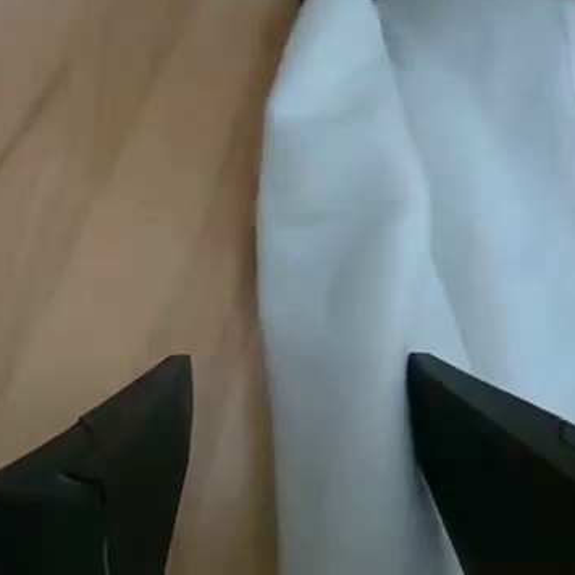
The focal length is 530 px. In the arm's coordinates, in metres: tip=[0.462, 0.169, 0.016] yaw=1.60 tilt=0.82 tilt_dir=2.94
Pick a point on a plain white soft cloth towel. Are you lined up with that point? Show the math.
Plain white soft cloth towel: at (451, 249)
Spot straight below the gripper: (281, 393)
Error right in the image: about 0.053 m
Error up in the image: about 0.045 m
Image right, in the arm's axes = (cos(yaw), sin(yaw)) = (cos(1.60), sin(1.60)) = (-0.029, 1.000)
Image up, in the arm's axes = (-sin(yaw), cos(yaw)) = (-1.000, -0.029)
Move = error right * image right + error up * image up = 0.053 * (-0.029, 1.000) + 0.045 * (-1.000, -0.029) = (-0.047, 0.052) m
Target = tip + move = (0.462, 0.169) + (-0.047, 0.052) = (0.415, 0.221) m
Length of the move = sqrt((-0.047)^2 + 0.052^2) = 0.070 m
Lined up (within 0.02 m)? 0.070 >= 0.02, so no
